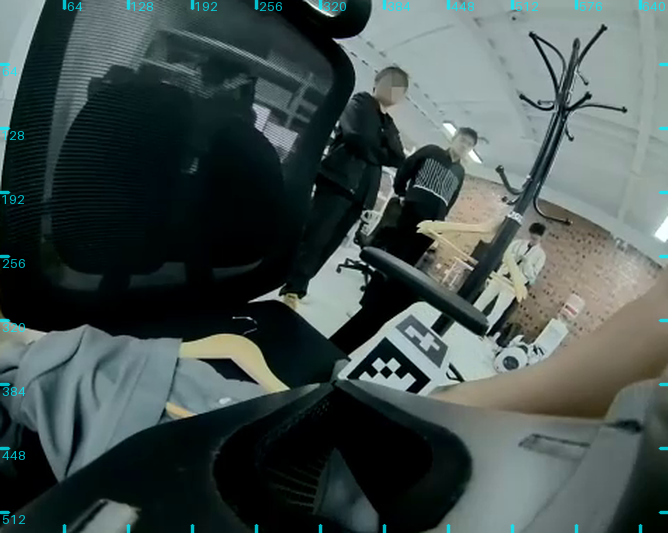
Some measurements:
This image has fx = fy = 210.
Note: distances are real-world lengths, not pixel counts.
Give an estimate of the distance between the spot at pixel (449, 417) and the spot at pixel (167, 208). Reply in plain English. I'd say 34.2 cm.
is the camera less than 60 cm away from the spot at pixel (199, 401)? Yes.
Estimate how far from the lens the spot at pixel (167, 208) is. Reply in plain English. 23.4 cm, roughly.
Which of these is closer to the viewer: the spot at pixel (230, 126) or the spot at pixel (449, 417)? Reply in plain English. The spot at pixel (449, 417) is nearer.
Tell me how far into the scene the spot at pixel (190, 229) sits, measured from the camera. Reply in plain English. Estimated at 27.3 cm.
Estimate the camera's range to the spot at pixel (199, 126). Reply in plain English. About 22.0 cm from the camera.
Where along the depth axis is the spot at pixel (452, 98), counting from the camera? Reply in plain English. Somewhere near 227.4 cm.
